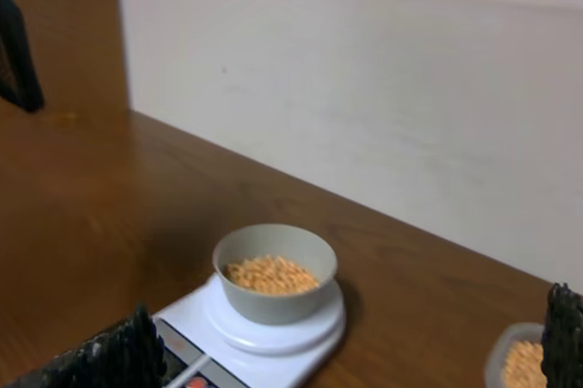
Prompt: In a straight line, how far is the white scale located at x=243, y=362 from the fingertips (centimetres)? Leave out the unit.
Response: 28.5

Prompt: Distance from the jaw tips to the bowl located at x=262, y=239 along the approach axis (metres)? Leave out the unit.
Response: 0.302

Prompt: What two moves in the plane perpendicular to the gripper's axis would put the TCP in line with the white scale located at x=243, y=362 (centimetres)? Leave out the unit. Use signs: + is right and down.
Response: -8.8, 20.3

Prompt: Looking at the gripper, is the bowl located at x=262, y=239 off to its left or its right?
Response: left

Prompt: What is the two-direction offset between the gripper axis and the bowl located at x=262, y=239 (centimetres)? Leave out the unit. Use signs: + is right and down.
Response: -9.0, 14.8

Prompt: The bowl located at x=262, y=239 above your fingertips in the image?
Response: yes

